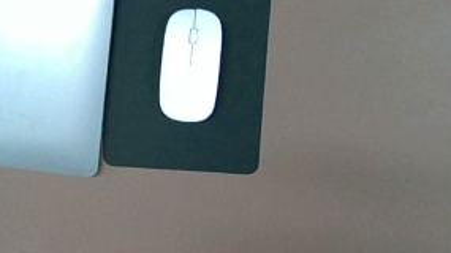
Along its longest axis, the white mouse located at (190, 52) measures 112 mm.
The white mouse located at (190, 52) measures 58 mm across.
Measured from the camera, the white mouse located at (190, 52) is 624 mm away.
